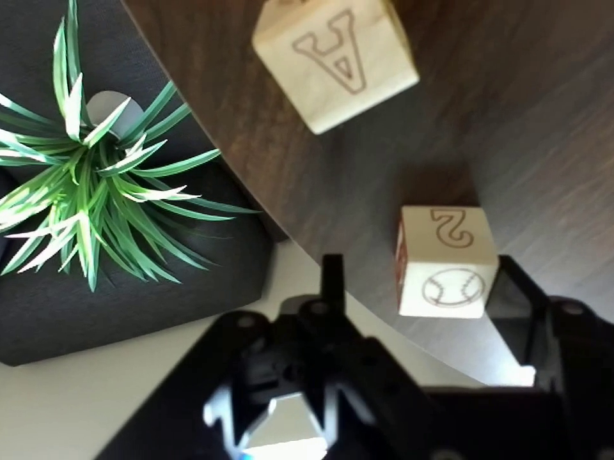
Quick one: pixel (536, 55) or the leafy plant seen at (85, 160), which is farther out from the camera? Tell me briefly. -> The leafy plant seen at (85, 160) lies farther out.
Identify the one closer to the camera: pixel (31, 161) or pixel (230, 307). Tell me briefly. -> Pixel (31, 161) is the nearer one.
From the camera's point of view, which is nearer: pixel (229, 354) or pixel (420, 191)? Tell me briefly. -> Pixel (229, 354) is in front.
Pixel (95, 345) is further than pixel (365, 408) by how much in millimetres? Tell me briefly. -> Depth difference is 1034 millimetres.
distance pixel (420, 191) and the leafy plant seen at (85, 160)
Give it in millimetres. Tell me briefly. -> Approximately 690 millimetres.
